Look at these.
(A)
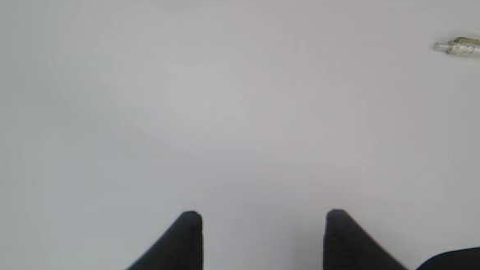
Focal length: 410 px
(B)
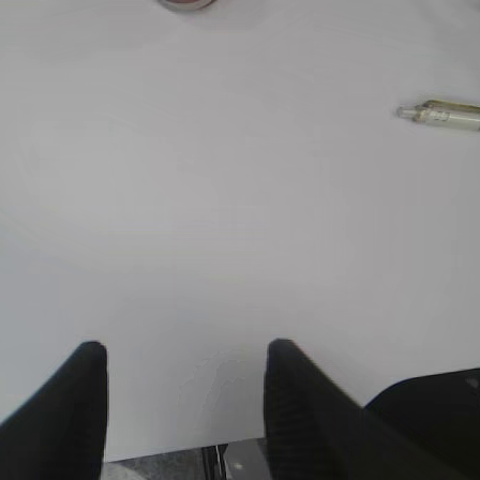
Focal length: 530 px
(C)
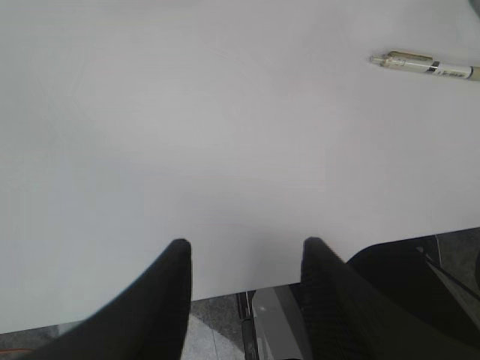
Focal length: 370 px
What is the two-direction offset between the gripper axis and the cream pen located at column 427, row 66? 16.9 cm to the right, 3.7 cm up
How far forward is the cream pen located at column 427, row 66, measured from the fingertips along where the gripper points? Approximately 25.5 cm
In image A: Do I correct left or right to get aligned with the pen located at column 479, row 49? Right
